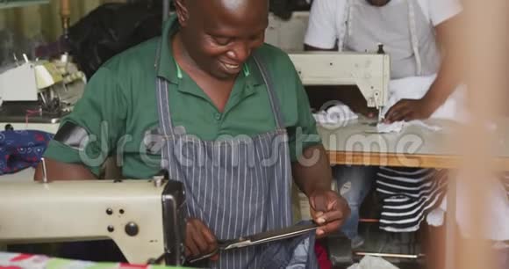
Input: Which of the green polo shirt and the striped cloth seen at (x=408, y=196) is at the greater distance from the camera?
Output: striped cloth
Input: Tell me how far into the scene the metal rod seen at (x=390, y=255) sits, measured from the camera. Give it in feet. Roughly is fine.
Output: 13
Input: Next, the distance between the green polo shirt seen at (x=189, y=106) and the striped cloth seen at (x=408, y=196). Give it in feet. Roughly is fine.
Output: 4
